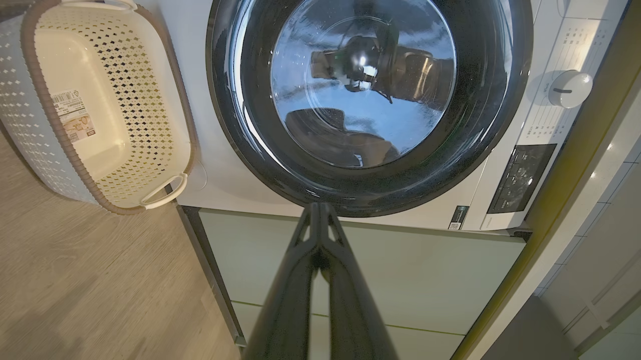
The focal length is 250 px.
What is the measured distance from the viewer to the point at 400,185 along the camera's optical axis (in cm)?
45.7

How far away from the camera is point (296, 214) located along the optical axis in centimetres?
57.0

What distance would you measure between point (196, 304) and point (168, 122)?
63.1 centimetres

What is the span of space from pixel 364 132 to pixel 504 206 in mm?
314

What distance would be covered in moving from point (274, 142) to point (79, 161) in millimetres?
272

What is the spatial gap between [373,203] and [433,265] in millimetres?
253

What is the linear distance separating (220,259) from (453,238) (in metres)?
0.629

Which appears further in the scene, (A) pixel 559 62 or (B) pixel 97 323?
(B) pixel 97 323

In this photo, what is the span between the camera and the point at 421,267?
1.925 feet

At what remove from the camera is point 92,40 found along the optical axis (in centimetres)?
38.9

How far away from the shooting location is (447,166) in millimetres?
424

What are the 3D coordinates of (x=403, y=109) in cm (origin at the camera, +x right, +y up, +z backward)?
(14.6, 11.1, -42.5)

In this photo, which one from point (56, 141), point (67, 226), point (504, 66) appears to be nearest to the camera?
point (56, 141)

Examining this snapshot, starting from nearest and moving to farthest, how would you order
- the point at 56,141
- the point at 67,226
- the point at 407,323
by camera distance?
the point at 56,141 < the point at 67,226 < the point at 407,323

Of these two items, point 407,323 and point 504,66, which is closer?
point 504,66

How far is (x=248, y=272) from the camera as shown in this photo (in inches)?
28.90

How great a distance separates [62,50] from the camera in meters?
0.367

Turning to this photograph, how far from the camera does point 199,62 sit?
42.9 centimetres

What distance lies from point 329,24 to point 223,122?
0.239 metres

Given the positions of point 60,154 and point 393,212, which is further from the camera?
point 393,212

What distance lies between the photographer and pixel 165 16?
0.399 m

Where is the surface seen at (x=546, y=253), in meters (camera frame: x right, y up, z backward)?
(0.468, -0.165, -0.485)

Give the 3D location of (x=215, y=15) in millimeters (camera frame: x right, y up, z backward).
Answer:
(-155, 233, -352)
